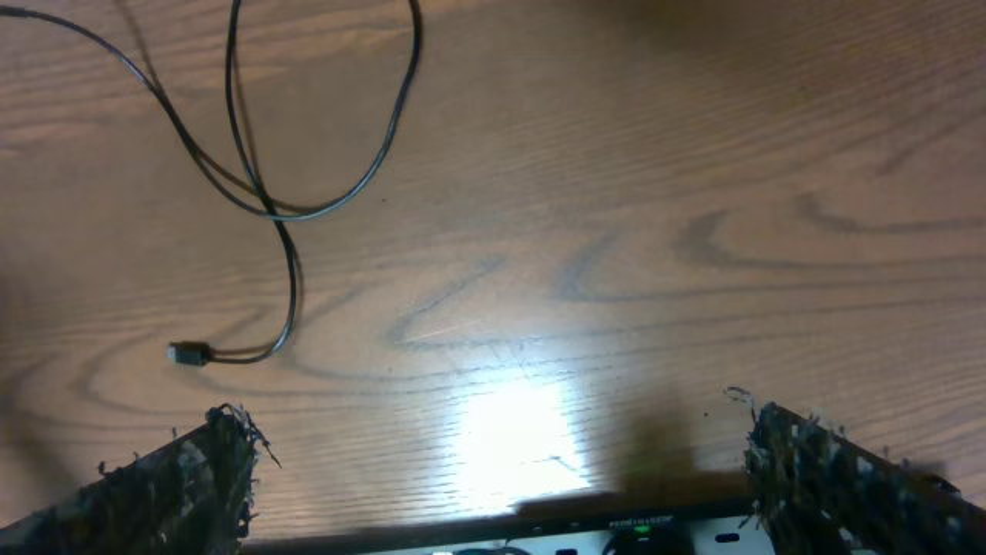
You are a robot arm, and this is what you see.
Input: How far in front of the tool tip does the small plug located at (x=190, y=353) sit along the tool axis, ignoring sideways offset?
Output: 11.0in along the approach axis.
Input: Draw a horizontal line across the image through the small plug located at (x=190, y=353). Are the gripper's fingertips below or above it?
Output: In the image, the gripper's fingertips are below the small plug located at (x=190, y=353).
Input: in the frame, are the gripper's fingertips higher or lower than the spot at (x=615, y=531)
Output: The gripper's fingertips are higher in the frame.
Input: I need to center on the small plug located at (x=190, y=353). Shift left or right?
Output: Left!
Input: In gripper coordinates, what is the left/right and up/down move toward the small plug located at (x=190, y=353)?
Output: Move the gripper 10.0in to the left and 6.4in down.
